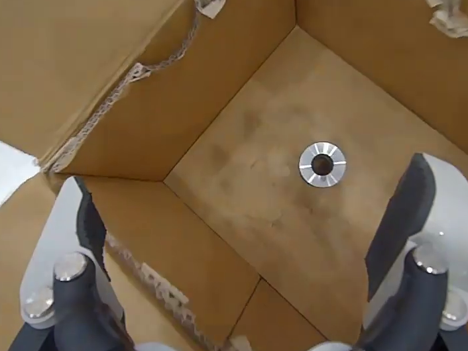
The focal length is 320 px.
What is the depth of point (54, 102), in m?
0.177
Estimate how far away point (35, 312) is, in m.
0.077
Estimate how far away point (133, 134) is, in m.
0.240
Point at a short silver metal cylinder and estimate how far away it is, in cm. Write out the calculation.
Pixel: (321, 162)
Endpoints: (299, 164), (345, 164)
Span in the image = 345 − 299 = 46 px
True span ≈ 4.6 cm
Distance from the camera = focal length × true span / span in the image = 320 × 4.6 / 46 = 32.0 cm
